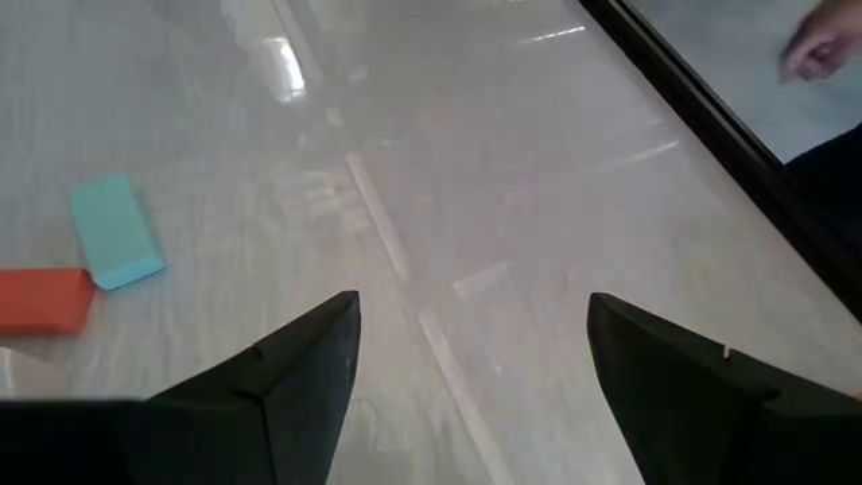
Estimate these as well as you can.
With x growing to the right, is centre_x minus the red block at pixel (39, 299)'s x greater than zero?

yes

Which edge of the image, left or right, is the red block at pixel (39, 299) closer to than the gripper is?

left

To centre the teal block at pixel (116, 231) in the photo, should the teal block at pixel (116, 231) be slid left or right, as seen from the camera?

right

